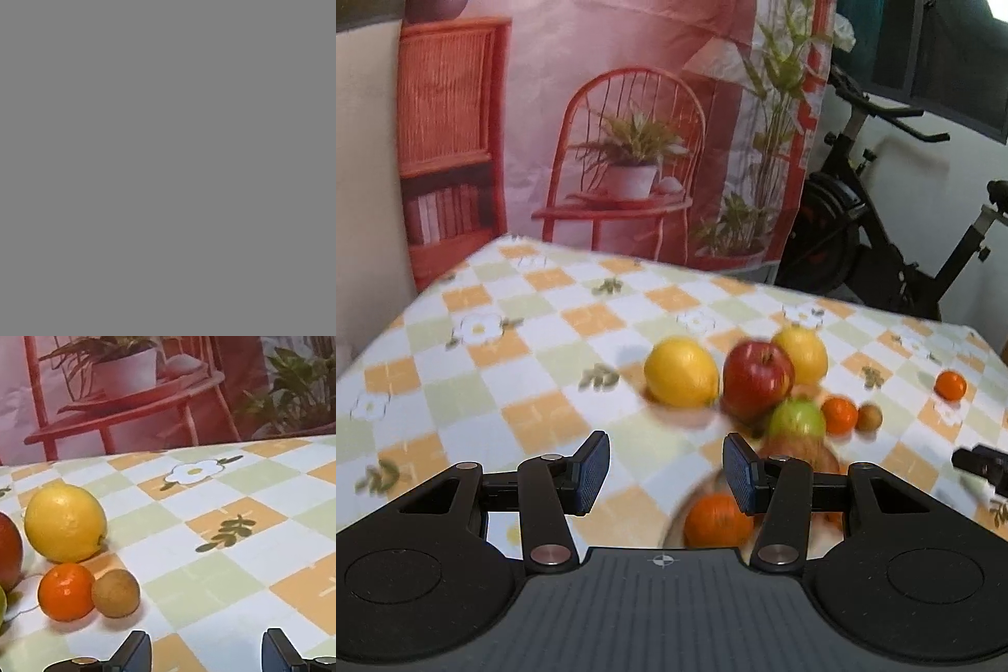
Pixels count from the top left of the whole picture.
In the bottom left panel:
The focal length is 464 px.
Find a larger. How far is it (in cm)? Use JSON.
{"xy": [65, 522], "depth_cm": 30.1}
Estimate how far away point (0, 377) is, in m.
0.826
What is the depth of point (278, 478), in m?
0.376
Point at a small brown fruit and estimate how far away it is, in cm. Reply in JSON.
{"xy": [117, 592], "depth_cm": 24.6}
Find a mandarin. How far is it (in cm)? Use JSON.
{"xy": [67, 591], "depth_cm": 25.6}
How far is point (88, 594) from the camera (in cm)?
26.1
